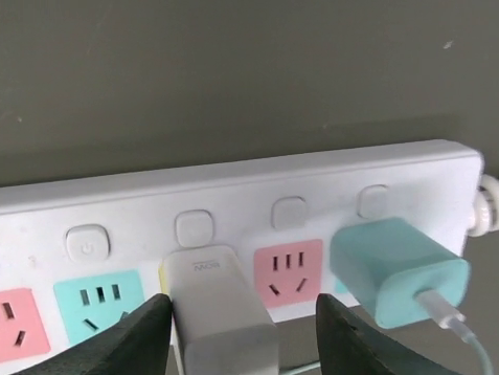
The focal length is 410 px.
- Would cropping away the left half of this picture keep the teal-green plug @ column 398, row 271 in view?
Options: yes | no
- yes
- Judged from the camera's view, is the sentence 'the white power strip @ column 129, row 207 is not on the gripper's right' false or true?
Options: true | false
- true
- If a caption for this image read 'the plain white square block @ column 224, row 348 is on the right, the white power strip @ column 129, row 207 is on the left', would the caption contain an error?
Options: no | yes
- no
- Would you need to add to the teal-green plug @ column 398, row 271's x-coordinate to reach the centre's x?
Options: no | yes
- no
